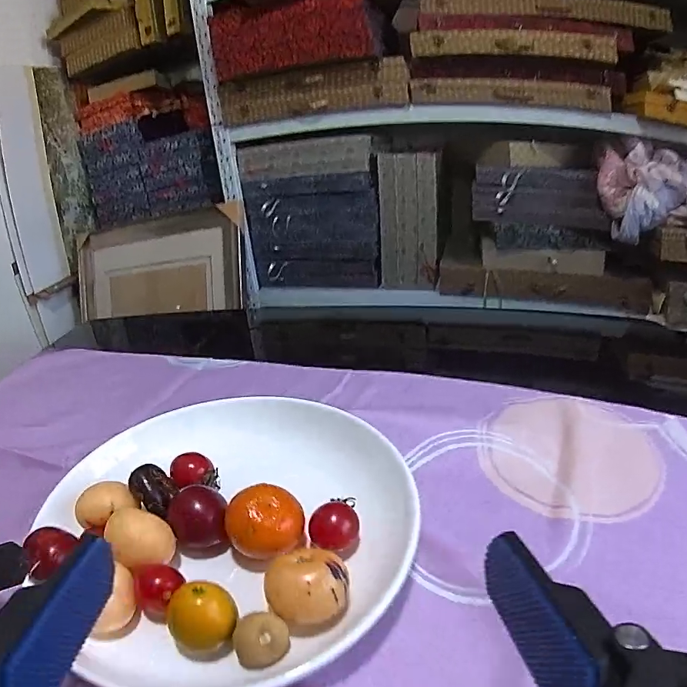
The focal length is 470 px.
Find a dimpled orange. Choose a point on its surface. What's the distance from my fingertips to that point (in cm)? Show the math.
Where the fingertips would meet: pixel (301, 538), depth ≈ 12.9 cm
Dimpled orange: pixel (265, 520), depth ≈ 25.8 cm
Ahead = object depth − fingertip depth = 25.8 − 12.9 = 12.9 cm
Right of the fingertips ≈ -1.9 cm
Down from the fingertips ≈ 2.6 cm
Straight-line distance = √(ahead² + right² + down²) = √(12.9² + (-1.9)² + 2.6²) = 13.3 cm
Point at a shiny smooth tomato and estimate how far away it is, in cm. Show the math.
Location: (332, 524)
Edges: (308, 526), (359, 526)
Span in the image = 359 − 308 = 51 px
True span ≈ 2.9 cm
Distance from the camera = focal length × true span / span in the image = 470 × 2.9 / 51 = 26.7 cm
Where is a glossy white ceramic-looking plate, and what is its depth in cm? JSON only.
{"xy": [386, 457], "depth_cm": 30.3}
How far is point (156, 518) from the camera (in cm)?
26.4
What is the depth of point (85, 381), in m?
0.558
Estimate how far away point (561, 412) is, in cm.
36.6
